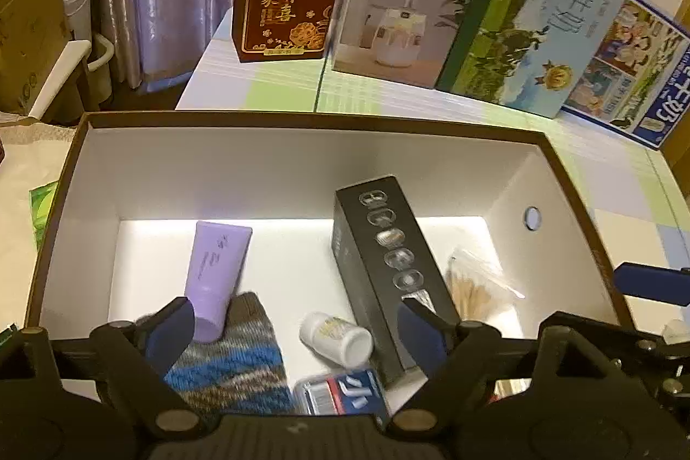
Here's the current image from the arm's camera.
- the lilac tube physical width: 1.2 inches
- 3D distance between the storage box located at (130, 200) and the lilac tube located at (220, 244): 3.1 inches
